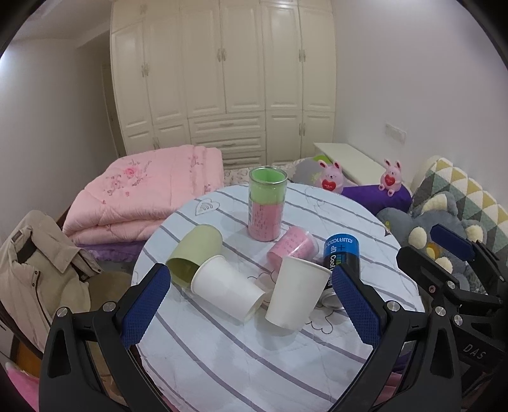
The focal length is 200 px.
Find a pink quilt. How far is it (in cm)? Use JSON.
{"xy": [143, 193], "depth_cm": 89.1}
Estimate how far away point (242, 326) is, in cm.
24.0
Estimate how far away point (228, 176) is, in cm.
161.0
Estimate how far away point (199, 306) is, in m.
0.27
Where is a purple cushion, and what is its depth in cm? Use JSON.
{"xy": [378, 195], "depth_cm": 75.2}
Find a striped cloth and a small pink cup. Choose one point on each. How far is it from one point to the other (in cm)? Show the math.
Striped cloth: pixel (241, 358), depth ≈ 20.0 cm
Small pink cup: pixel (292, 247), depth ≈ 29.9 cm
Gap across the image ≈ 15.5 cm
Depth gap = 29.9 − 20.0 = 9.9 cm
Straight-line distance = √(gap across the image² + depth gap²) = √(15.5² + 9.9²) = 18.4 cm
